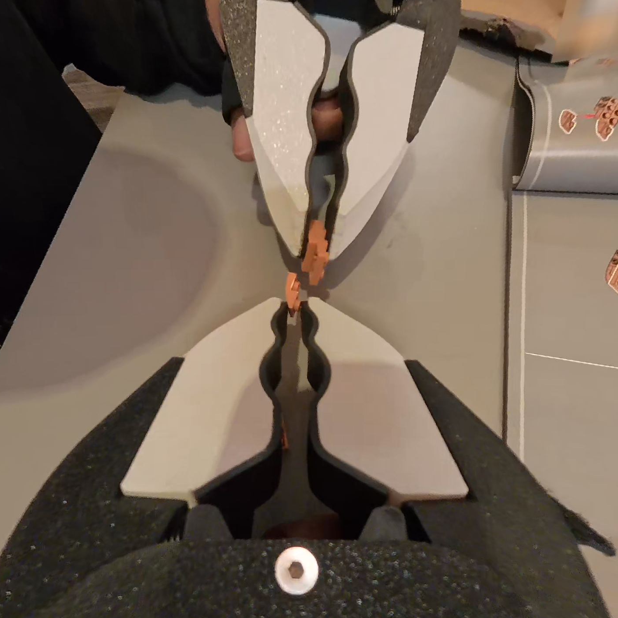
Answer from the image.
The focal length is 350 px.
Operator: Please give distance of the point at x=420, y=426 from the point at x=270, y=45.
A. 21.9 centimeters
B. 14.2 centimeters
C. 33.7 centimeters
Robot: B
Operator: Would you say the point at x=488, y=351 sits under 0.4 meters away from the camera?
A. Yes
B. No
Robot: A
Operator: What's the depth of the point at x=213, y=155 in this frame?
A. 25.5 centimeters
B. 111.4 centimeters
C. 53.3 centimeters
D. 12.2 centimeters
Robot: A
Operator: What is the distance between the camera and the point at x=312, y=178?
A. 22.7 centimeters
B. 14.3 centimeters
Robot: A
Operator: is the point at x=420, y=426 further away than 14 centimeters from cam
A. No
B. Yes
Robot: A
